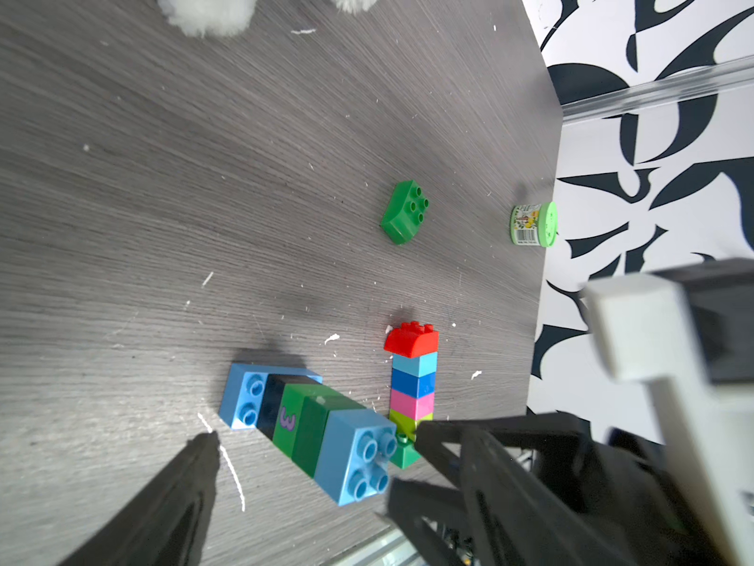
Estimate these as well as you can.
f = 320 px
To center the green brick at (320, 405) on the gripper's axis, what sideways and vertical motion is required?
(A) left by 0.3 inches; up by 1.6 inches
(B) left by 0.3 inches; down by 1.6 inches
(B) left by 0.3 inches; down by 1.6 inches

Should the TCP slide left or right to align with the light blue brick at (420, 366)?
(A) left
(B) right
(B) right

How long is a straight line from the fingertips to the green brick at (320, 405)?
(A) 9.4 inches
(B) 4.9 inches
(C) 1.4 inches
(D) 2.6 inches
(D) 2.6 inches

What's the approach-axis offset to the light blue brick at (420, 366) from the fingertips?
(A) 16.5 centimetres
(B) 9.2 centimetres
(A) 16.5 centimetres

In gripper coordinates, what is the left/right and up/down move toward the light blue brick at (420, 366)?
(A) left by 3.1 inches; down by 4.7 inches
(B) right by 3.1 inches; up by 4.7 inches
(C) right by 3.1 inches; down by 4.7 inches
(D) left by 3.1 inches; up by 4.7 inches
(C) right by 3.1 inches; down by 4.7 inches

